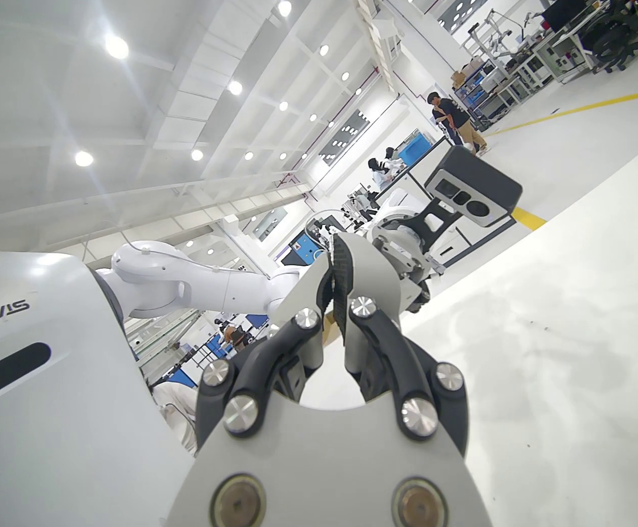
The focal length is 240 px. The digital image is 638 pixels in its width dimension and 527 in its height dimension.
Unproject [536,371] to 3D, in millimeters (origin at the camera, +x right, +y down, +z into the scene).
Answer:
(240, 121, 255)

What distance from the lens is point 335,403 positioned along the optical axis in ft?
1.73

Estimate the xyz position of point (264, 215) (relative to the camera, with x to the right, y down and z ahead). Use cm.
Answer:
(-136.8, -124.0, 600.2)

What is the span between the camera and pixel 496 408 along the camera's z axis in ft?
0.86

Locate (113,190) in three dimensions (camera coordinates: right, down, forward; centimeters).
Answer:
(-308.4, -108.3, 338.0)

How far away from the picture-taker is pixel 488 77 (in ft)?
14.45

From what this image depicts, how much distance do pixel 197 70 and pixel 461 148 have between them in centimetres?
391.2

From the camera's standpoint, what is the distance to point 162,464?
0.29 metres

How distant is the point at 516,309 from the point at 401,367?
38.0 centimetres

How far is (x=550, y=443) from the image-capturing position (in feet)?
0.64

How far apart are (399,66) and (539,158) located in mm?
4620

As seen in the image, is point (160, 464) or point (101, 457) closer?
point (101, 457)

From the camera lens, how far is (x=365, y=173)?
5601 millimetres

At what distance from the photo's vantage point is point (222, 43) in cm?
271.7

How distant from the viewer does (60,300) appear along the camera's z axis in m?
0.27

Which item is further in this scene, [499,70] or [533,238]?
[499,70]

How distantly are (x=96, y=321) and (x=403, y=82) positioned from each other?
700.8 cm

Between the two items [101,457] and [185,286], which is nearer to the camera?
[101,457]

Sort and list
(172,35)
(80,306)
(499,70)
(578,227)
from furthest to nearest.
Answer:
(499,70) > (172,35) > (578,227) > (80,306)

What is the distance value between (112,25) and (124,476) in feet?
11.53

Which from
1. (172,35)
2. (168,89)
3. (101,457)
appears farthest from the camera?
(168,89)

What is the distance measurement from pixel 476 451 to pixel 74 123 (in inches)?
157.63

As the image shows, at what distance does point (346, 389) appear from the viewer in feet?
1.78
